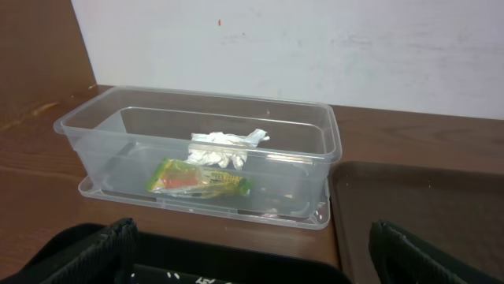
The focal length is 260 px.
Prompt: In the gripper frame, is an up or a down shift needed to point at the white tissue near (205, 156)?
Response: down

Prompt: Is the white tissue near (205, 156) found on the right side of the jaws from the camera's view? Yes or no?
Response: no

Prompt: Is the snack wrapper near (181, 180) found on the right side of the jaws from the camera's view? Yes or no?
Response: no

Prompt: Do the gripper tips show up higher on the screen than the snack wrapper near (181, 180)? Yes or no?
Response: no

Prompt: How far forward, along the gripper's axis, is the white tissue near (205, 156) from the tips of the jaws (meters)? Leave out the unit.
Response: 0.167

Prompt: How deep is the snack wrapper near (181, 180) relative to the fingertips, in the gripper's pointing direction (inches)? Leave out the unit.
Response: 7.2

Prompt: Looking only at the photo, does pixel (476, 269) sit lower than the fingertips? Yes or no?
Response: yes

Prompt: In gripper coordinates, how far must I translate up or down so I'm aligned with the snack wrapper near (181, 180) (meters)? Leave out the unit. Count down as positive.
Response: 0.102

